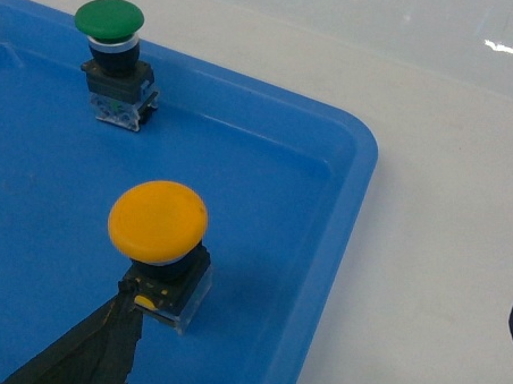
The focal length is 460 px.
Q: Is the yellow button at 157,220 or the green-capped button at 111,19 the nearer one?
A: The yellow button is closer.
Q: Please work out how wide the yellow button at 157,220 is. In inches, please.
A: Probably around 1.5 in.
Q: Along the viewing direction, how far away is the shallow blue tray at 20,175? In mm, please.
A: It's 277 mm away.
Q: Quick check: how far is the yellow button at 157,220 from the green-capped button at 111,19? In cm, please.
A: 14.7 cm
